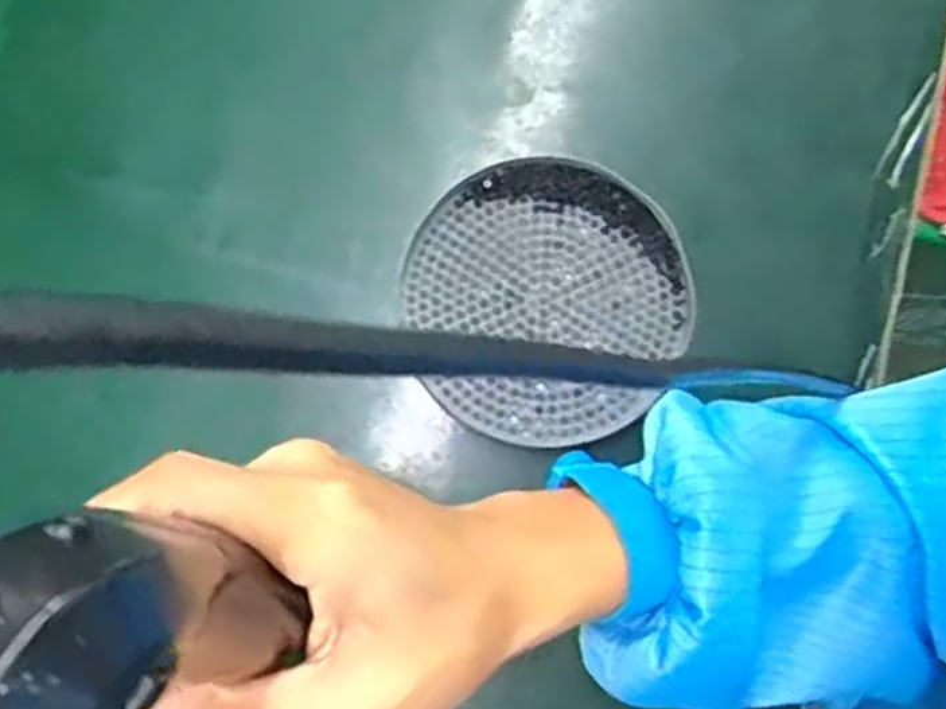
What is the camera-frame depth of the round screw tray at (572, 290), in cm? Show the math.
Opposite edges: (400, 301), (695, 301)
Real span across the line of sight ≈ 12.0 cm
Span in the image = 695 − 400 = 295 px
Focal length ≈ 980 px
Depth = focal length × real span ÷ span in the image = 980 × 12.0 ÷ 295 = 39.9 cm
